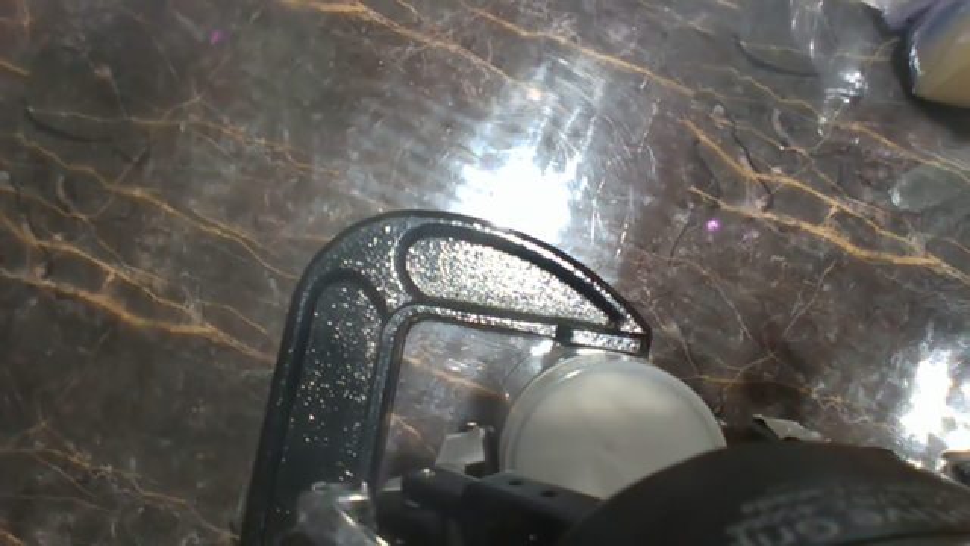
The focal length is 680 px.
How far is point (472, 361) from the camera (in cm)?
28.0
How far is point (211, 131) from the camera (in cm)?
28.5
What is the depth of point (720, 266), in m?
0.282
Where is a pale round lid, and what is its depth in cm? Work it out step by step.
Pixel: (608, 422)
Endpoints: (502, 466), (685, 386)
Span in pixels = sqrt((685 - 502)**2 + (466 - 386)**2) = 200 px
True span ~ 6.0 cm
Depth = focal length * true span / span in pixels = 680 * 6.0 / 200 = 20.4 cm
